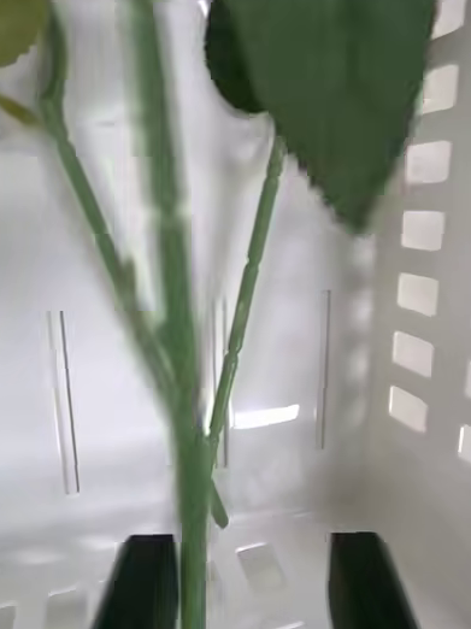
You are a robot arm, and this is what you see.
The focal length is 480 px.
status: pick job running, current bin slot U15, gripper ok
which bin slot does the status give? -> slot U15
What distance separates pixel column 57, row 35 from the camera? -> About 14.6 cm.
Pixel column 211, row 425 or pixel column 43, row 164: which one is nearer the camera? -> Pretty sure it's pixel column 43, row 164.
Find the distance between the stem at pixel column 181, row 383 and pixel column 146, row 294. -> About 3.8 cm.
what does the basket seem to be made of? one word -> plastic
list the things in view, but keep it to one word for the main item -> plant
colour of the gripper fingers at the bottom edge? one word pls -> black
